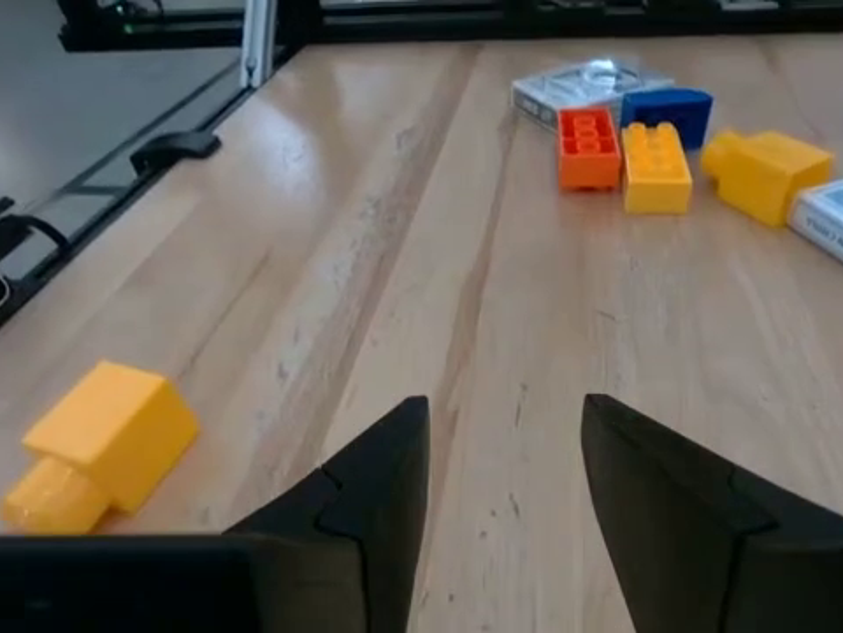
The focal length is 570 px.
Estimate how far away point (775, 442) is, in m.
0.196
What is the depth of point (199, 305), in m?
0.275
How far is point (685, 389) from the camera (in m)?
0.216
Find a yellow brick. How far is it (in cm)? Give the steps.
Pixel: (659, 178)
Endpoints: (625, 170), (687, 167)
Apparent size = sqrt((687 - 625)^2 + (170 - 167)^2) = 62 px
True size: about 3.2 cm
Distance from the camera = focal length * true size / apparent size = 570 * 3.2 / 62 = 29.4 cm
